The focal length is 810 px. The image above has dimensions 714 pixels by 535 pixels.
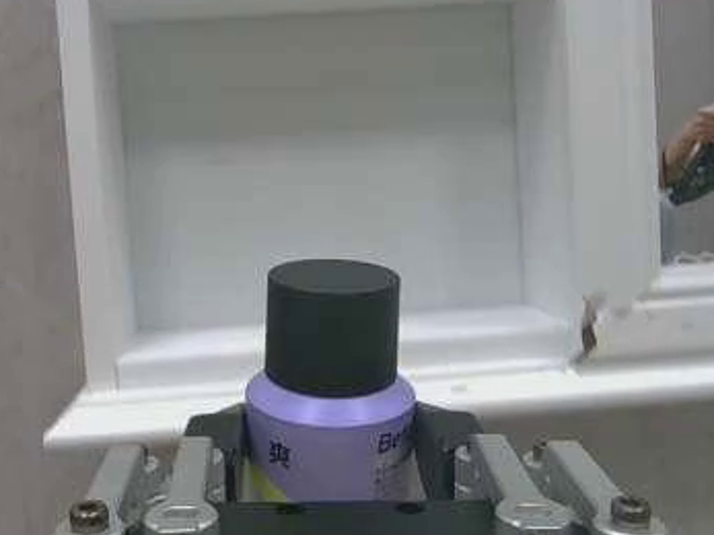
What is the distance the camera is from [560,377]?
454mm

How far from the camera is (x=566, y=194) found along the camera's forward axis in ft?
1.50

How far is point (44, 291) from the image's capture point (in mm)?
524

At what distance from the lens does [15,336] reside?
0.52 metres

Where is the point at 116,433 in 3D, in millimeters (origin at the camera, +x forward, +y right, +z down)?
(407, -123, 85)

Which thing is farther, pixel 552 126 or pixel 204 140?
pixel 204 140

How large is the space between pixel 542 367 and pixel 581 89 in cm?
15.3

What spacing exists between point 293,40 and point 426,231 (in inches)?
6.11

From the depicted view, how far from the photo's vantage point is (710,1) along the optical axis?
478 millimetres

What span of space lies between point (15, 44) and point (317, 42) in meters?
0.20

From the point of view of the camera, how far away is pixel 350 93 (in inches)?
21.11

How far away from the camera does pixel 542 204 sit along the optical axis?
504mm

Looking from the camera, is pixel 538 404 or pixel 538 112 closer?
pixel 538 404

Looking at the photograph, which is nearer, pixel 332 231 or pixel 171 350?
pixel 171 350

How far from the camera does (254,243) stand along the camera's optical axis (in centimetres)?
53.3

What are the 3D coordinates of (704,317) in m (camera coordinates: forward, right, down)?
(0.461, 0.190, 0.027)

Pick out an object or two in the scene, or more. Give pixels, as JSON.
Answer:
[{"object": "shampoo", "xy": [332, 396]}]

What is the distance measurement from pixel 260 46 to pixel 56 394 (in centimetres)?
26.9
